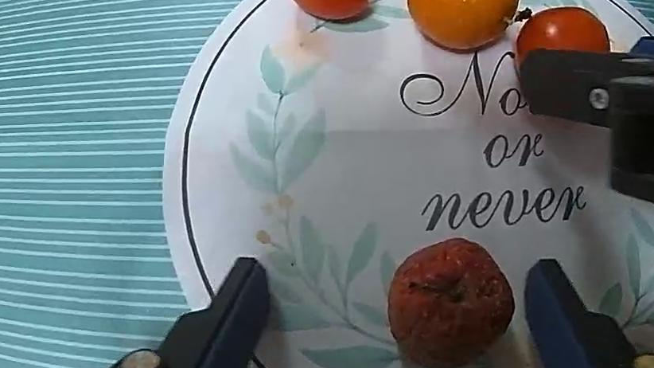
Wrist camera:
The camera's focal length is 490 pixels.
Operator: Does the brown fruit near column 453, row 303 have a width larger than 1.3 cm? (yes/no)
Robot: Yes.
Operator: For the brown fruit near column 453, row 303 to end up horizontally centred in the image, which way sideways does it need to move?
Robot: left
